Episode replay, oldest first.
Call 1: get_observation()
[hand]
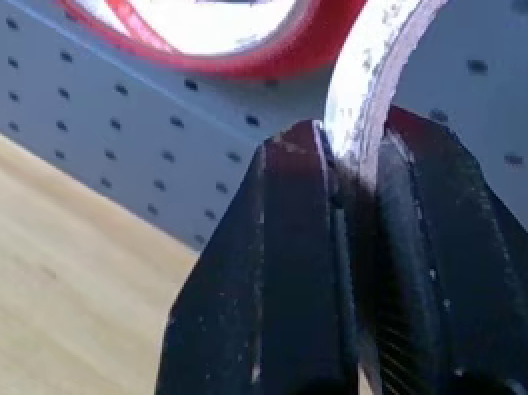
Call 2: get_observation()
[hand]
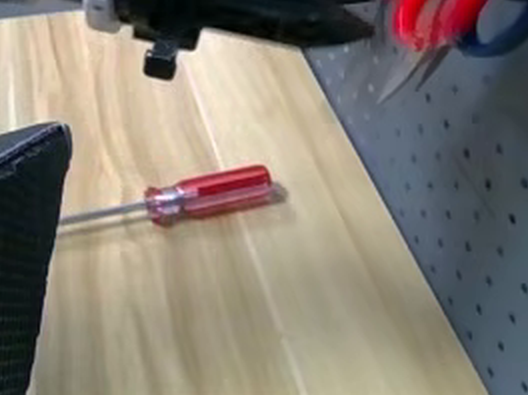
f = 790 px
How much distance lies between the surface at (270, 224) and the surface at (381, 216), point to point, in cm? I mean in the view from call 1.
About 1.5 centimeters.
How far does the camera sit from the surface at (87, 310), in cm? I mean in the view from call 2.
The surface at (87, 310) sits about 47.3 centimeters away.
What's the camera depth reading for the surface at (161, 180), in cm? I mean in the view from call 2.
It's roughly 54.9 centimeters from the lens.
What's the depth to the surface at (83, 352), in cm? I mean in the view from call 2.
45.4 centimeters from the camera.
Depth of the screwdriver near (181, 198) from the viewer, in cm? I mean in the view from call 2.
I'd estimate 52.4 centimeters.
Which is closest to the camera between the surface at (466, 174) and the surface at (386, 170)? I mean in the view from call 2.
The nearer one is the surface at (466, 174).
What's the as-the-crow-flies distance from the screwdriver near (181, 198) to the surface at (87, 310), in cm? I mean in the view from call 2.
approx 9.6 centimeters
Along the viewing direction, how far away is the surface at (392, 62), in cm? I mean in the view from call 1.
Somewhere near 8.5 centimeters.
